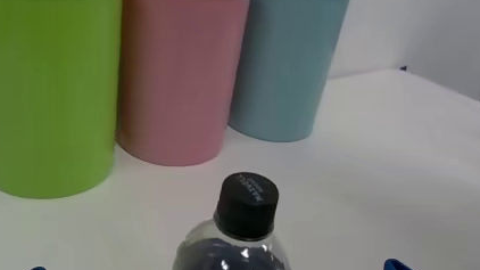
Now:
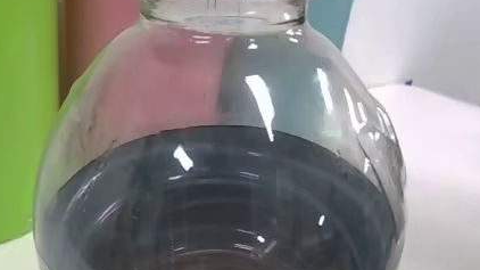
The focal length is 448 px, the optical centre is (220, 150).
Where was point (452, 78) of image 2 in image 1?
[444, 64]
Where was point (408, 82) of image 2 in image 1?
[403, 68]
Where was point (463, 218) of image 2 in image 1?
[419, 191]
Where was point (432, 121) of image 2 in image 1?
[415, 107]
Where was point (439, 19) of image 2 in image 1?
[433, 13]
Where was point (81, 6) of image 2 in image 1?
[134, 23]
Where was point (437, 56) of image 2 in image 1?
[430, 45]
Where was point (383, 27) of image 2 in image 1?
[380, 21]
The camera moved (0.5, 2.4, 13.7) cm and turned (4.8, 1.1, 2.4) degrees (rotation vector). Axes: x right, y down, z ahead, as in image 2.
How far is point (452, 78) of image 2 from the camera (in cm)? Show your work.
In image 1: (444, 64)
Lens distortion: small
With the camera's turn undone = (444, 64) rotated by (-4.8, -1.1, -2.4) degrees = (428, 94)
Disparity in x = 428 - 452 = -24 px
Pixels from centre = 428 - 220 = 208 px
Depth = (focal length · move right - pixels from centre · move ahead) / disparity = (448 · 0.5 - 208 · 13.7) / (-24) = (224 - 2849.6) / (-24) = -2625.6 / (-24) = 109.4 cm
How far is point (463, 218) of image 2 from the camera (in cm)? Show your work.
In image 1: (419, 191)
Lens distortion: small
With the camera's turn undone = (419, 191) rotated by (-4.8, -1.1, -2.4) degrees = (413, 220)
Disparity in x = 413 - 463 = -50 px
Pixels from centre = 413 - 220 = 193 px
Depth = (focal length · move right - pixels from centre · move ahead) / disparity = (448 · 0.5 - 193 · 13.7) / (-50) = (224 - 2644.1) / (-50) = -2420.1 / (-50) = 48.4 cm
